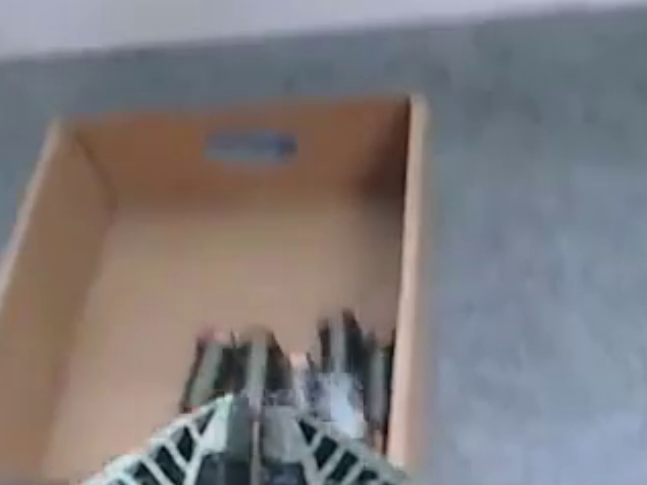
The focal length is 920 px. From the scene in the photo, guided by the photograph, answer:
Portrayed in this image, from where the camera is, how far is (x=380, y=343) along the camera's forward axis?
0.423 meters

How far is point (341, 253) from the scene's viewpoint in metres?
0.464

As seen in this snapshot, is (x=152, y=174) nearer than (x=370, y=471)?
No

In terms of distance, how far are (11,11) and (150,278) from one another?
0.217 meters

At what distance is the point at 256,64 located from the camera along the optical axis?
1.847ft

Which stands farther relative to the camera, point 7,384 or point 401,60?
point 401,60

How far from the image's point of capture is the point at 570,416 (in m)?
0.386

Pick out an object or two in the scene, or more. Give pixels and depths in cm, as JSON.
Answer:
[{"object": "box", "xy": [19, 322], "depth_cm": 42.0}]

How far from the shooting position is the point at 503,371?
0.405 m

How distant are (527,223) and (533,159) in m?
0.040

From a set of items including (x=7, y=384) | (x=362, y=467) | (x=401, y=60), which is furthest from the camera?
(x=401, y=60)

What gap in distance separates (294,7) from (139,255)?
0.182m

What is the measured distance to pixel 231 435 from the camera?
0.121 metres

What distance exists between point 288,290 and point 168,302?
0.207ft

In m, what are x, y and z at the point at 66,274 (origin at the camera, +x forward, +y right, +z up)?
(0.460, -0.126, -0.016)

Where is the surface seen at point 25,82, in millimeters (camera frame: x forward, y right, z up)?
(605, -190, 102)

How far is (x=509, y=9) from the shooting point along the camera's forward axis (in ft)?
1.767

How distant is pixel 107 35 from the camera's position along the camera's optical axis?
0.597 metres
